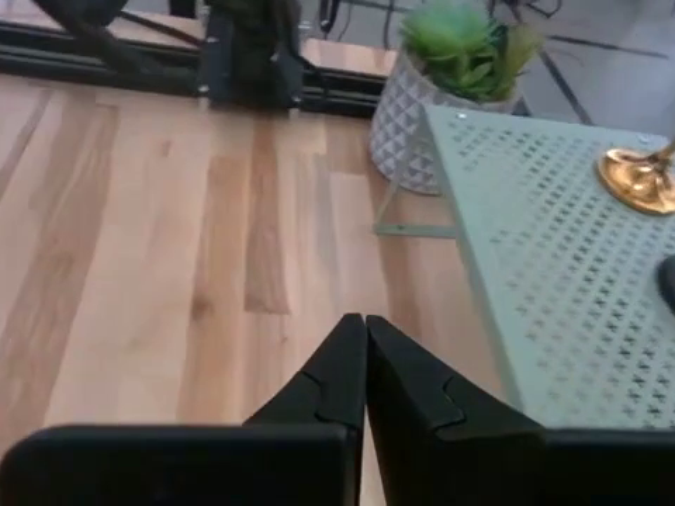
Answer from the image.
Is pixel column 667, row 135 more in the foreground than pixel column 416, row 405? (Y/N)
N.
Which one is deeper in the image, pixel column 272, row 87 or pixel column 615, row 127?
Pixel column 615, row 127.
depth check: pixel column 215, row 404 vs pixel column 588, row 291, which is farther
Pixel column 215, row 404.
